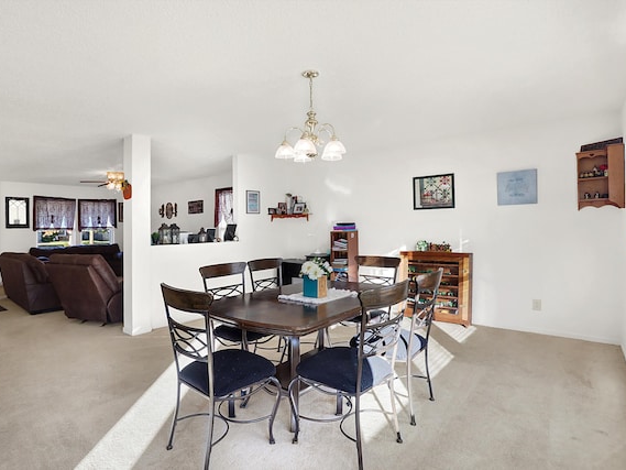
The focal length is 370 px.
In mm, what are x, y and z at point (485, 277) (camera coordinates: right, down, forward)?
(2033, 506, 4414)

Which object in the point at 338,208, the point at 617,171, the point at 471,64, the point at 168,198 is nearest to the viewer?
the point at 471,64

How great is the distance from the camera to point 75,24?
196 centimetres

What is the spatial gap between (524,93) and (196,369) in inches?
129

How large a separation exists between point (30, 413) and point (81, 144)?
3.37 metres

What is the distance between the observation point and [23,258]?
5.19 metres

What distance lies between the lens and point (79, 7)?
5.90 ft

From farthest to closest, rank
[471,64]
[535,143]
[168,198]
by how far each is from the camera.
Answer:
[168,198] > [535,143] > [471,64]

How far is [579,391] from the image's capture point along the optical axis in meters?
2.71

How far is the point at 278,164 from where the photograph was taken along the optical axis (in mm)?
5921

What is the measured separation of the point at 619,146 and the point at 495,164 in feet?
3.88

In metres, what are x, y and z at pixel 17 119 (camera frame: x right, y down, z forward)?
(-2.94, -1.15, 3.55)

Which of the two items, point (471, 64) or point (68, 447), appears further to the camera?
point (471, 64)

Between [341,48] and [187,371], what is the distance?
2118 millimetres

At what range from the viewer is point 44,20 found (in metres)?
1.90

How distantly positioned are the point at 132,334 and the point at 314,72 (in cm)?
340

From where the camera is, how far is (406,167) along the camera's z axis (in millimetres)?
4957

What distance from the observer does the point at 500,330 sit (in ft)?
13.8

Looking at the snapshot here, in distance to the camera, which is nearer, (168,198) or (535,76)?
(535,76)

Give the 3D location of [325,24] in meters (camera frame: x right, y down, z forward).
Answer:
(0.06, -1.15, 2.01)

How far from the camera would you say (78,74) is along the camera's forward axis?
8.45 ft

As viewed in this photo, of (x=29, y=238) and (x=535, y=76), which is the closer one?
(x=535, y=76)

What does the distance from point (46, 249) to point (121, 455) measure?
25.1 feet
